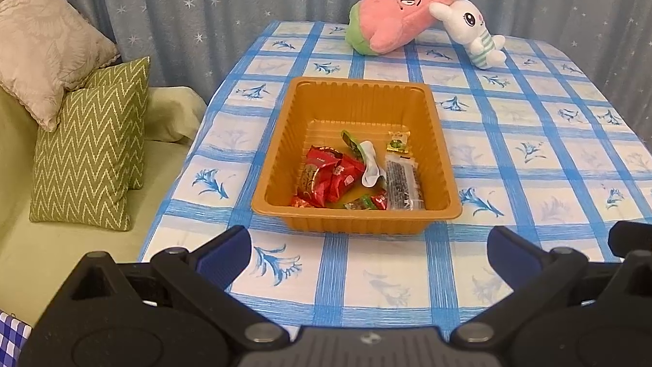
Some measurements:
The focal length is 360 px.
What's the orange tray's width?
Approx. 21.6 cm
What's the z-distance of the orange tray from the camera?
Approx. 44.2 cm
